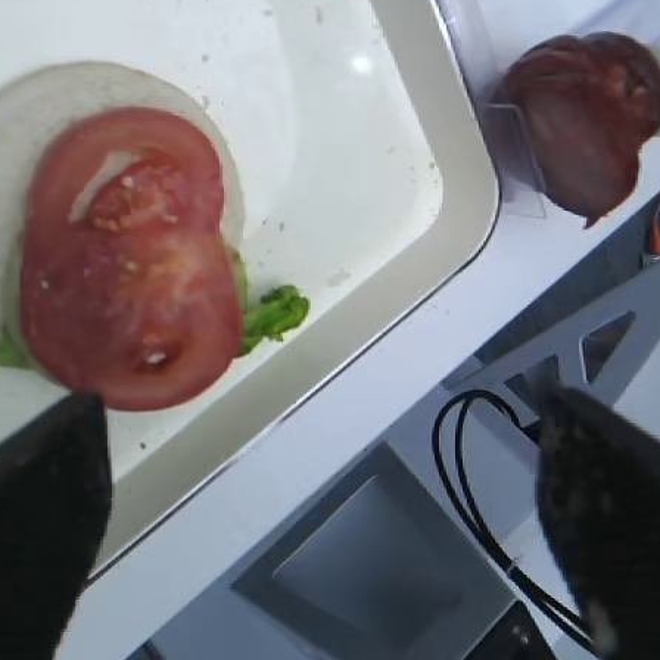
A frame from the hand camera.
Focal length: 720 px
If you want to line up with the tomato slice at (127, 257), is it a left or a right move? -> The tomato slice at (127, 257)? left.
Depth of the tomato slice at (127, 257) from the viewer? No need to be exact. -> Somewhere near 22 cm.
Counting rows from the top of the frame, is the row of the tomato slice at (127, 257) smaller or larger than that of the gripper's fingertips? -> The row number is smaller for the tomato slice at (127, 257).
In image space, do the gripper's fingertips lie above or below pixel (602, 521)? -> In the picture, the gripper's fingertips are above pixel (602, 521).
